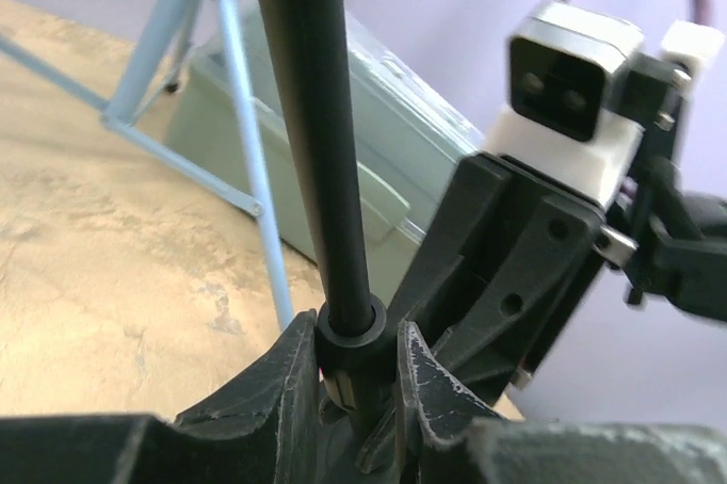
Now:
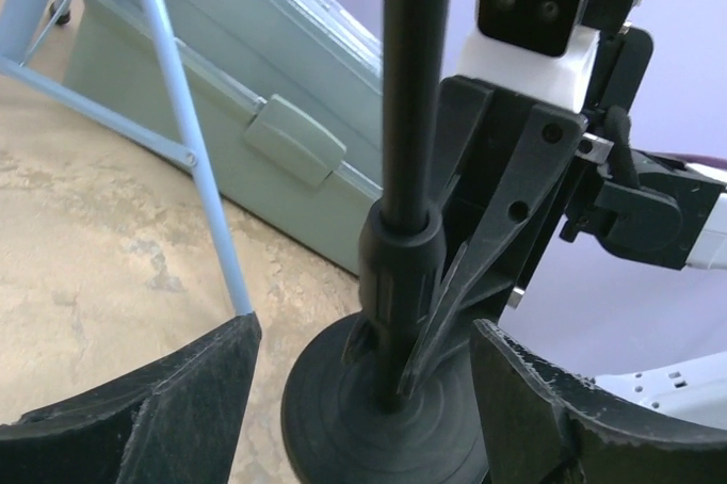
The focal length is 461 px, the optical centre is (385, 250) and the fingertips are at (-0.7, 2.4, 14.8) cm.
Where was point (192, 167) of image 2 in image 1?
[258, 216]
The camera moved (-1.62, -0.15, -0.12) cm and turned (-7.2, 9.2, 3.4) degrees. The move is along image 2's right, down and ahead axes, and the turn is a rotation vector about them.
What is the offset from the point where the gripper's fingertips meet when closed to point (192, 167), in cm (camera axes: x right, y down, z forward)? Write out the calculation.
Same point in image 1: (258, 216)
Lens distortion: small
Without the rotation = (258, 216) rotated by (7.2, -9.2, -3.4) degrees = (167, 163)
Parallax in x = 167 − 192 = -25 px
Pixels from centre = 167 − 385 = -218 px
Depth = (focal length × move right − pixels from centre × move ahead) / parallax = (461 × (-1.62) − (-218) × (-0.12)) / (-25) = (-746.82 − 26.16) / (-25) = -772.98 / (-25) = 30.9 cm
Right of the camera = (x − centre x) × depth / focal length = (192 − 385) × 30.9 / 461 = -12.9 cm
Down from the camera = (y − centre y) × depth / focal length = (167 − 250) × 30.9 / 461 = -5.6 cm
From the fingertips = (right, down, depth) − fingertips = (-12.9, -5.6, 30.9) − (-0.7, 2.4, 14.8) = (-12.2, -8.0, 16.1) cm
Between the fingers? no
